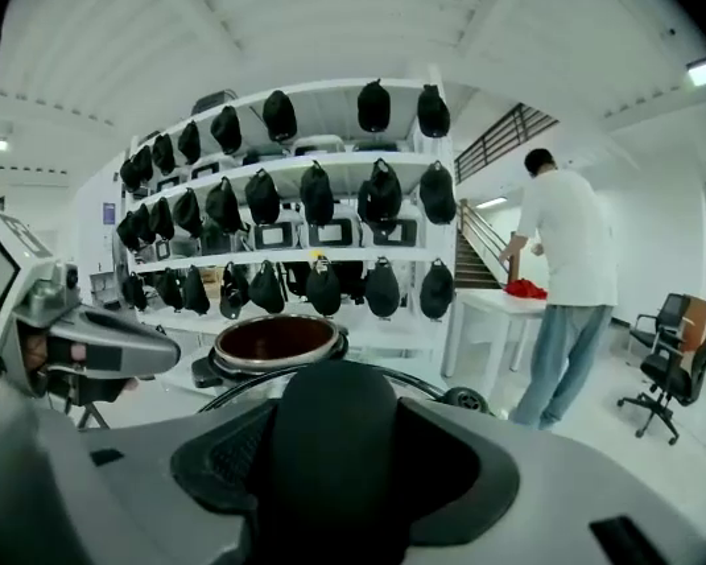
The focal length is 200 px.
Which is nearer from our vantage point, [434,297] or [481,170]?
[434,297]

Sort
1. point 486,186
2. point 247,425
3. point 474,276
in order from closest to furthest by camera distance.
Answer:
point 247,425 → point 474,276 → point 486,186

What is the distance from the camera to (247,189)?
0.756 meters

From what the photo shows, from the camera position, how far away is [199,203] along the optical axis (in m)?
1.038

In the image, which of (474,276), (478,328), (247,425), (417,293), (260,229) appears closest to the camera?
(247,425)

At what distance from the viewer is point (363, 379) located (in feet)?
0.342

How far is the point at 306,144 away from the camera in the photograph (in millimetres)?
974

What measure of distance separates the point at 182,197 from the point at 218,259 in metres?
0.397

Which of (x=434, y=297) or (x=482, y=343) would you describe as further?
(x=482, y=343)

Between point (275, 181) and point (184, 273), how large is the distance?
2.518 ft

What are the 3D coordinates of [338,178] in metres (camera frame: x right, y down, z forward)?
(-0.072, -0.561, 1.022)

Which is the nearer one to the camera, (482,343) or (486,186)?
(482,343)

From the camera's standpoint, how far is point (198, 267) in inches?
35.43

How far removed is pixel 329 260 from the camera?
2.857 ft

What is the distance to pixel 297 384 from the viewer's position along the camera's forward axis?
9.9cm

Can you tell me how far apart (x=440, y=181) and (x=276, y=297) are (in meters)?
0.843

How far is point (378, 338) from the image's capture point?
935mm

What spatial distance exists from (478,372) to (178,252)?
8.307 ft

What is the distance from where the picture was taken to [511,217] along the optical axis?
384.6cm

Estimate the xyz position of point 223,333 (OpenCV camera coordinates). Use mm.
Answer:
(-240, 91, 318)

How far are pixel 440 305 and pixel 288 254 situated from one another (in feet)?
2.295

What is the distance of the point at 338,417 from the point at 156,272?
1481 mm

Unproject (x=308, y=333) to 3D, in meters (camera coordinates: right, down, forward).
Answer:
(-0.098, 0.110, 0.416)
